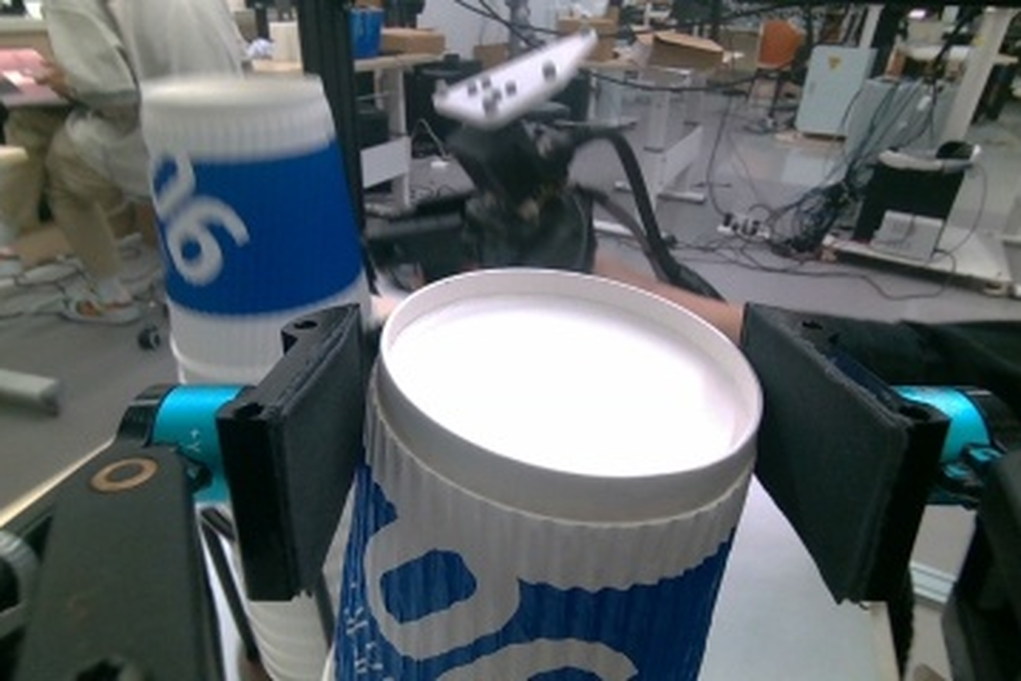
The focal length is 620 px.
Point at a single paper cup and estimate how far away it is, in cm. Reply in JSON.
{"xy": [562, 427], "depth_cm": 8.0}
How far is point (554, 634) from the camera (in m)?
0.076
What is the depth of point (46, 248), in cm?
220.8
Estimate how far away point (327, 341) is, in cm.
8.5
